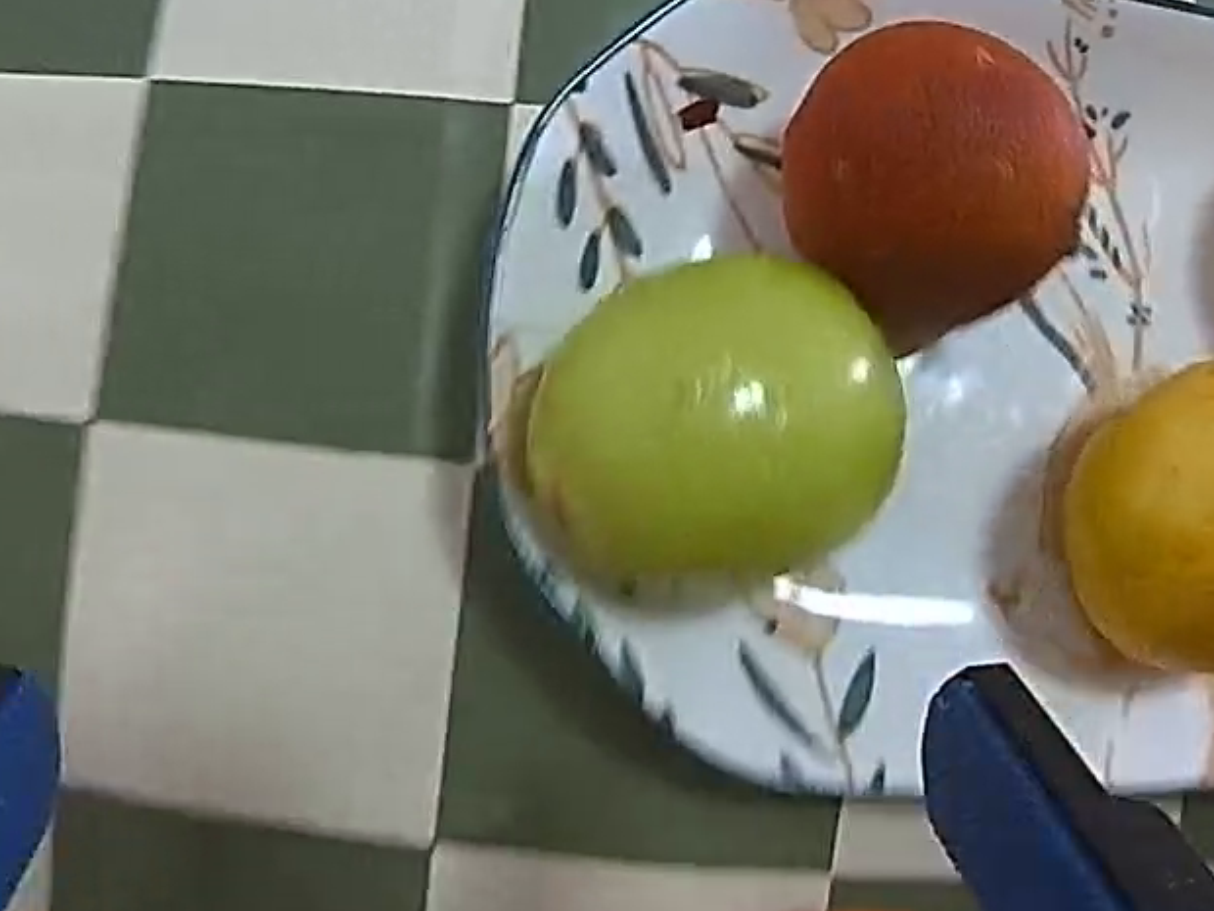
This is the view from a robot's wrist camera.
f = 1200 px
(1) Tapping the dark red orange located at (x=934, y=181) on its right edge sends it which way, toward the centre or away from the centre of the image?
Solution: toward the centre
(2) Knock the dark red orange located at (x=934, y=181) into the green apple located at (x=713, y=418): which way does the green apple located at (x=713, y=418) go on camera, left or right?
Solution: left
